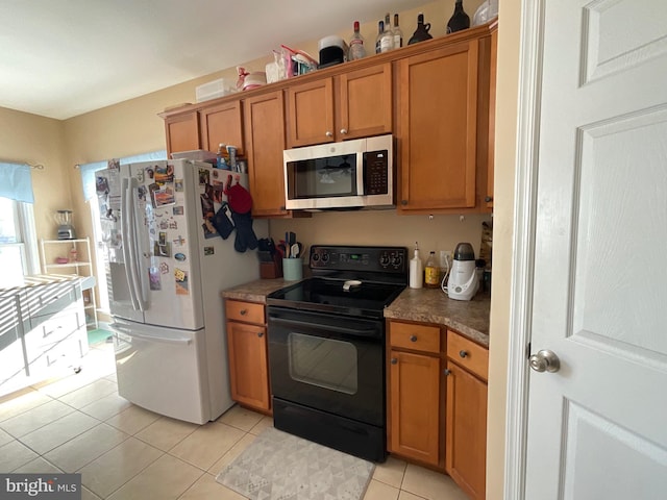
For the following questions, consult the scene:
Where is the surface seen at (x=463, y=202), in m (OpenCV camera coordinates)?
(0.70, -0.25, 1.55)

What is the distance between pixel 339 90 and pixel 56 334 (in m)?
3.18

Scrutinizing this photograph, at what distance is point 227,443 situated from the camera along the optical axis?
70.6 inches

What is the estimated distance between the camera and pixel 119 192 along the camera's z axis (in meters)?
1.90

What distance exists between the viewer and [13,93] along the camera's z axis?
2793mm

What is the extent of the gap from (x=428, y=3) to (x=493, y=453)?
7.89 ft

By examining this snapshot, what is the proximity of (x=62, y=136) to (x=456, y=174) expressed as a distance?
458cm

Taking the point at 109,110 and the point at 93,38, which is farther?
the point at 109,110

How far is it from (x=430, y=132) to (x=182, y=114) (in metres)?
1.95

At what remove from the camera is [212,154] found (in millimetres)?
2117

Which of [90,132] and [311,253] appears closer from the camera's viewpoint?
[311,253]

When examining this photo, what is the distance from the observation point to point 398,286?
191 cm

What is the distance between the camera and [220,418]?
202cm

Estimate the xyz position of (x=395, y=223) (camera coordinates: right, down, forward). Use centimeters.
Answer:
(44, -19, 203)

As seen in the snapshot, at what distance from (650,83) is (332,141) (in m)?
1.42

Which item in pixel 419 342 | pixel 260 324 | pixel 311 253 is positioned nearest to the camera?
pixel 419 342

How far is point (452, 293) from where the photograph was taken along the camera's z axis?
1569 millimetres

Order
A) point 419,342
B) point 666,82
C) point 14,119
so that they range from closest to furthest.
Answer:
point 666,82, point 419,342, point 14,119

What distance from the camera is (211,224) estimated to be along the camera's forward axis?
74.4 inches

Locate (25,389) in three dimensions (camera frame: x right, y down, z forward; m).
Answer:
(-2.63, 1.19, 2.46)

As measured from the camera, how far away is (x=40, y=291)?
8.18ft

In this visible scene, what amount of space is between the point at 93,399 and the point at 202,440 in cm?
118

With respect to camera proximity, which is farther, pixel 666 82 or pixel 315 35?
pixel 315 35
